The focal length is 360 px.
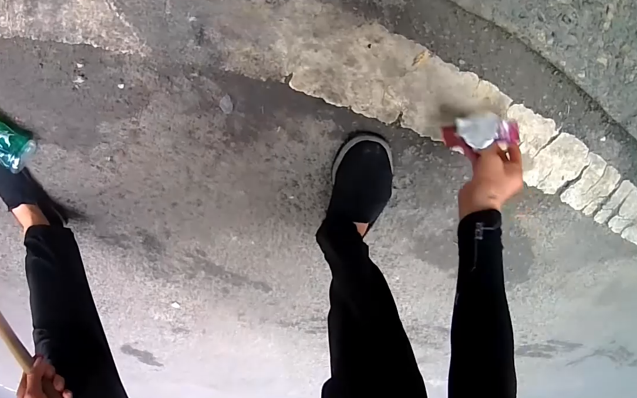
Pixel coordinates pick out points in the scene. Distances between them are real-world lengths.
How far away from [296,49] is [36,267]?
57.2cm

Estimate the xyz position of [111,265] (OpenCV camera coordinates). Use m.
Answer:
(-0.525, 0.155, 0.796)

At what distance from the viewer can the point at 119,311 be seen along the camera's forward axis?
38.39 inches

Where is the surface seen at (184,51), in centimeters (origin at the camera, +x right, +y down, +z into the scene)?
(-17.6, -21.7, 45.7)

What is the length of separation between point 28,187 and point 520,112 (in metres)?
0.920

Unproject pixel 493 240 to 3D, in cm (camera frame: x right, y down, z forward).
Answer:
(21.4, 4.0, 40.1)

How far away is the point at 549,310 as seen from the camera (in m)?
1.045

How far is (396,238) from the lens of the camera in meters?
0.739

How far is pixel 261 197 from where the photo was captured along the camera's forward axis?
65.6cm

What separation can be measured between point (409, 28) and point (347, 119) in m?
0.170

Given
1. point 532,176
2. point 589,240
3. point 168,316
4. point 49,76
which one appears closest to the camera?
point 49,76

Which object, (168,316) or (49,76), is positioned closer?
(49,76)

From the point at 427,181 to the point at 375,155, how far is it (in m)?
0.144

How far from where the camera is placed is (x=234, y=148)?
57.9cm

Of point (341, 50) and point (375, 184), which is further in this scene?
point (375, 184)

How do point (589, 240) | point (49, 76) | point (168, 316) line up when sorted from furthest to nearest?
point (168, 316) > point (589, 240) > point (49, 76)

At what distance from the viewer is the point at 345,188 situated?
563 mm

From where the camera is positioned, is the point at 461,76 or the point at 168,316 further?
the point at 168,316

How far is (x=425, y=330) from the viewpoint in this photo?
3.403ft

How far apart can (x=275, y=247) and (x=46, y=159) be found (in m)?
0.518

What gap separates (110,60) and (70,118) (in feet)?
0.486

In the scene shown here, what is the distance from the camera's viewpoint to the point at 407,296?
902 mm

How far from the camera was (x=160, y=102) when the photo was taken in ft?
1.677
